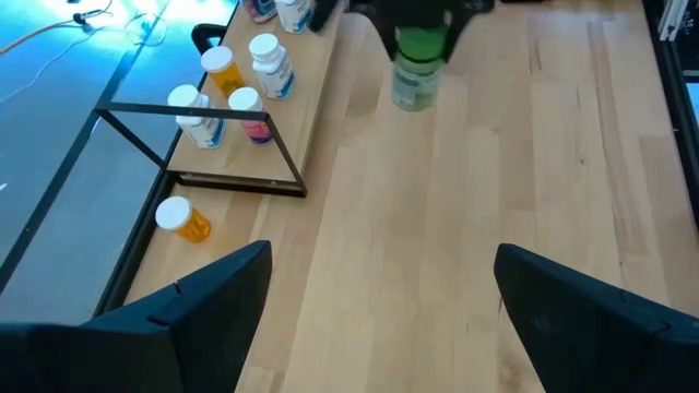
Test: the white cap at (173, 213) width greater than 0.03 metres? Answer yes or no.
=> yes
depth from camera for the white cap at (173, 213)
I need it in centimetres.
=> The range from the camera to the white cap at (173, 213) is 44.5 centimetres.
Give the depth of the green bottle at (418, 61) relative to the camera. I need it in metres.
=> The z-distance from the camera to the green bottle at (418, 61) is 0.328 metres.
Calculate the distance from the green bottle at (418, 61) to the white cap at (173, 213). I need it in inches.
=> As the crow flies, the green bottle at (418, 61) to the white cap at (173, 213) is 13.5 inches.
